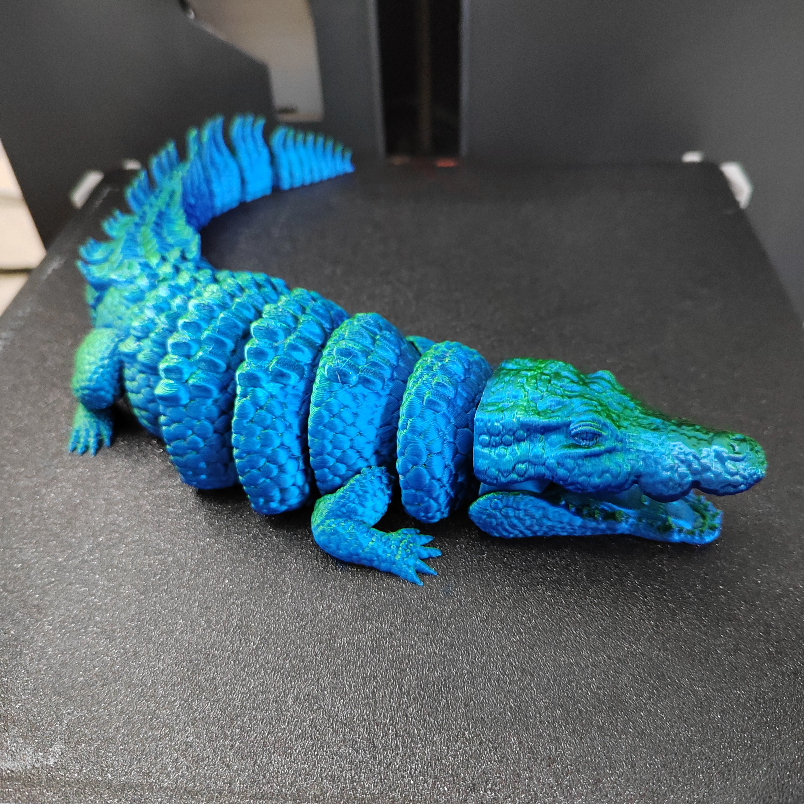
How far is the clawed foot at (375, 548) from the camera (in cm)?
15.9
